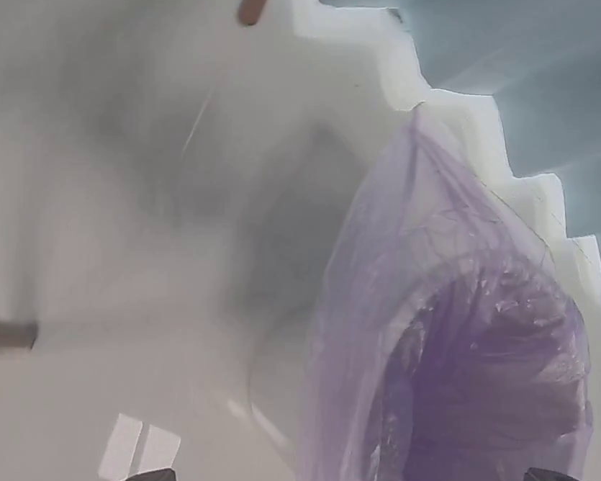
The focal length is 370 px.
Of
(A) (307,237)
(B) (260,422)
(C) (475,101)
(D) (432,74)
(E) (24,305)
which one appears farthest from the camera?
(C) (475,101)

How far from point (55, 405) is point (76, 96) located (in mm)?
302

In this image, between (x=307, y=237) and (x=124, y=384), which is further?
(x=307, y=237)

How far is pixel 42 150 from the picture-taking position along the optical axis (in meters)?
0.332

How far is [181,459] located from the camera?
12.72 inches

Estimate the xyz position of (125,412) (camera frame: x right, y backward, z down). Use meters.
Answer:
(-0.169, -0.314, 0.157)

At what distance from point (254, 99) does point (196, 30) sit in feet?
0.376

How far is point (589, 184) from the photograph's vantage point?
1.875 ft

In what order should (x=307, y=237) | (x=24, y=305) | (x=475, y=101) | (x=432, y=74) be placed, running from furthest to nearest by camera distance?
(x=475, y=101) > (x=432, y=74) > (x=307, y=237) > (x=24, y=305)

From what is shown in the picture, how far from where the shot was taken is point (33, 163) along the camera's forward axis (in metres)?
0.327

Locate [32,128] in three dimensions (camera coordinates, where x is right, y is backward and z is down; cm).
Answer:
(-26.7, -33.2, -11.8)

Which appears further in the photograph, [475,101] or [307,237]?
[475,101]

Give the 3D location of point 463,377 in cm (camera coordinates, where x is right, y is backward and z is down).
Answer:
(13.6, -27.8, 11.3)

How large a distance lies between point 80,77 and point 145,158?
0.119 m

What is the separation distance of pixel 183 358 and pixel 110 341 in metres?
0.071

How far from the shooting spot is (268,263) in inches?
15.88

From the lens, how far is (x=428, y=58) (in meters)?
0.489

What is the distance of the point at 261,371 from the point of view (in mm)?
375

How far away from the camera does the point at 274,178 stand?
0.429m

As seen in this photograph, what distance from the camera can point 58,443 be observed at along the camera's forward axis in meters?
0.283

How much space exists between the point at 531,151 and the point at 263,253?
17.53 inches

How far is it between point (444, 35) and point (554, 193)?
40.4 centimetres

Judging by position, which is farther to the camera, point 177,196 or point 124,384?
point 177,196
